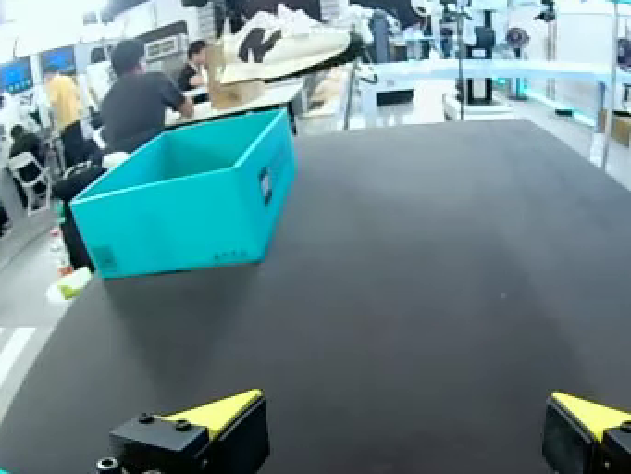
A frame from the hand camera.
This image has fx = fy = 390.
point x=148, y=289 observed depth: 0.539m.
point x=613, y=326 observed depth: 0.309m.
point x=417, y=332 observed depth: 0.376m.
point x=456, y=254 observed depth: 0.479m.
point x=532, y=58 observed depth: 4.579m.
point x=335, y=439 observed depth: 0.288m.
